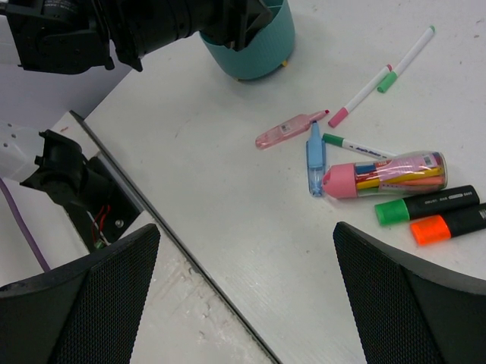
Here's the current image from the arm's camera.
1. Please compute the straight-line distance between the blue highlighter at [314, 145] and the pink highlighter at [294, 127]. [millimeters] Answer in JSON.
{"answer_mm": 48}
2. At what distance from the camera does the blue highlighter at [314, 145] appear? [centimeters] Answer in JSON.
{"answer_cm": 41.6}
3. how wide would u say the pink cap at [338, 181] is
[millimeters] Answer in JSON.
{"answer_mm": 37}
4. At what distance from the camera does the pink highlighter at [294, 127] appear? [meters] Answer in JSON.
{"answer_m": 0.443}
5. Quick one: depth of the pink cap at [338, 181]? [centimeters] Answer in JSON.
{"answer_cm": 35.6}
